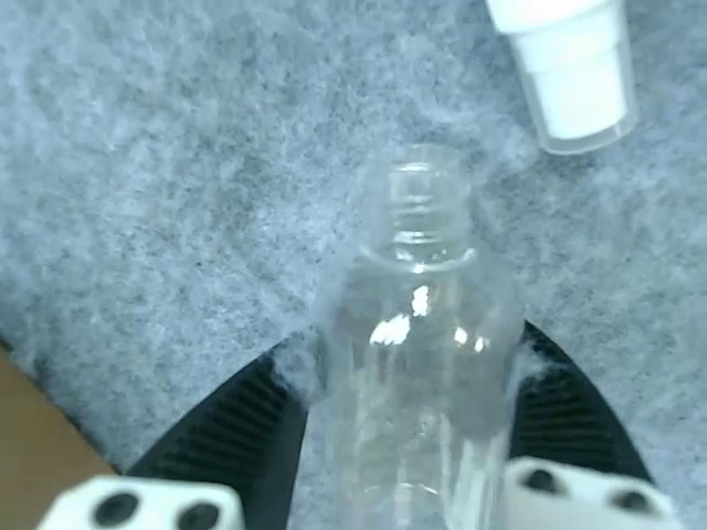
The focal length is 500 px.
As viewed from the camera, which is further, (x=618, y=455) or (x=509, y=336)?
(x=509, y=336)

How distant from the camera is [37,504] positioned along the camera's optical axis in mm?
118

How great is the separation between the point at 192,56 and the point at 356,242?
0.049 meters

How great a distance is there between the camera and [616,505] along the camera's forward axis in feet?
0.236

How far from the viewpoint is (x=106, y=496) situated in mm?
74

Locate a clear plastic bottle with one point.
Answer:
[414,442]

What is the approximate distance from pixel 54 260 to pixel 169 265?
0.026 m

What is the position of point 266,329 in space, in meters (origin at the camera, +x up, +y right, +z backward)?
(-0.017, -0.022, -0.127)

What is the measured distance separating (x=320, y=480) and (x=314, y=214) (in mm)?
90

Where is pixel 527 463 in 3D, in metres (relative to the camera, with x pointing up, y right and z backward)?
(-0.032, 0.028, -0.079)

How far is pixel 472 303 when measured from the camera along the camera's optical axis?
11.3 cm

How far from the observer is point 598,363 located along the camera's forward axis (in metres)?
0.135

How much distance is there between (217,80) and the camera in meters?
0.097

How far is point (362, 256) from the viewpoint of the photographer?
0.111 m

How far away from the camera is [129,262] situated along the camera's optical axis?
0.382 feet

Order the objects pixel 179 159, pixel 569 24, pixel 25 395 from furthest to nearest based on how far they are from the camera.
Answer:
1. pixel 25 395
2. pixel 179 159
3. pixel 569 24

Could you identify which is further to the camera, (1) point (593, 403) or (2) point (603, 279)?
(2) point (603, 279)

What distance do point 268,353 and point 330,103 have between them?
0.190ft
